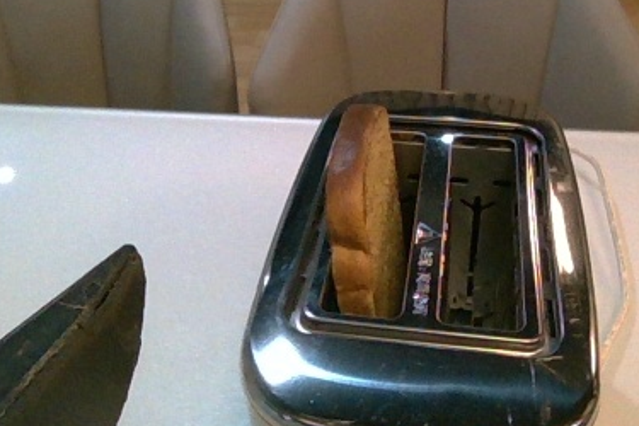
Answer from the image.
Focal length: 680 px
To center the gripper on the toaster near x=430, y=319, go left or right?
Right
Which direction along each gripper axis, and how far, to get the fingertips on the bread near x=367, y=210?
0.008 m left, 0.125 m down, 0.179 m forward
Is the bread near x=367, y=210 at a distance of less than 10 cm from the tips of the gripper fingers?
No
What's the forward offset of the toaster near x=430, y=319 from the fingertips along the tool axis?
0.135 m
